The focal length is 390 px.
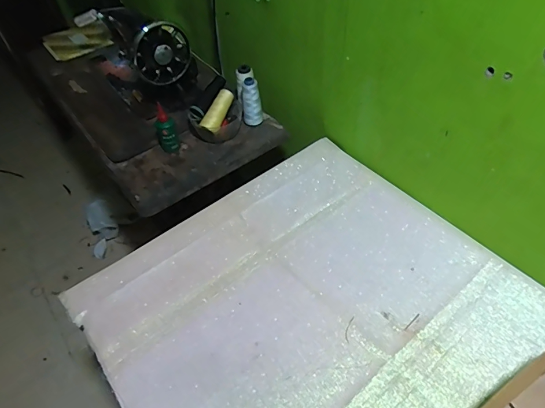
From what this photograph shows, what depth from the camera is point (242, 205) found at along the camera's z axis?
0.770 m

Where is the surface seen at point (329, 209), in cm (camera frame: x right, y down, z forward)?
(10.9, 1.0, 75.1)

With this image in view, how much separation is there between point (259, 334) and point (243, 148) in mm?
434

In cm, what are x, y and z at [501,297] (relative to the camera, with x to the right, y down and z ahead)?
(35.5, 14.6, 61.2)

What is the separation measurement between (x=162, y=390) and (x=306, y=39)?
0.667m

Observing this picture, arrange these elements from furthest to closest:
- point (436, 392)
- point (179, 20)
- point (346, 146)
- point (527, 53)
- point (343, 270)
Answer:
point (179, 20) > point (346, 146) > point (343, 270) > point (436, 392) > point (527, 53)

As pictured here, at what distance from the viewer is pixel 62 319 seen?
141.1cm

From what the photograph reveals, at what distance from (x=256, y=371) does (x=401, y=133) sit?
471 mm

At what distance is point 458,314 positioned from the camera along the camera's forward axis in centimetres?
60.4

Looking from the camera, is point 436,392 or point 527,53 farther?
point 436,392

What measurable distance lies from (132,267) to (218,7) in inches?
24.52

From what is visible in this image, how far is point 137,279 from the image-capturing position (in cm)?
67.0

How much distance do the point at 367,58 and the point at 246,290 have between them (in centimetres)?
45.0

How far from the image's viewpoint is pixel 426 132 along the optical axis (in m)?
0.656

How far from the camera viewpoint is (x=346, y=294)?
643mm

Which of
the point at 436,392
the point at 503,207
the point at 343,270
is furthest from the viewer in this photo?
the point at 343,270

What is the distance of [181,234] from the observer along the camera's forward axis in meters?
0.720

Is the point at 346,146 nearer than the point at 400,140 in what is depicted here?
No

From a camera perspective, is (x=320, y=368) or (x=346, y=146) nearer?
(x=320, y=368)

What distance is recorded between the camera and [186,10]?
3.437ft

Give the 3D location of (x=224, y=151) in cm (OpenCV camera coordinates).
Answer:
(-10.8, -11.9, 89.1)

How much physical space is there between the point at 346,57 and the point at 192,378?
23.29 inches

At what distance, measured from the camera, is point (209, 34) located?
110.6 centimetres
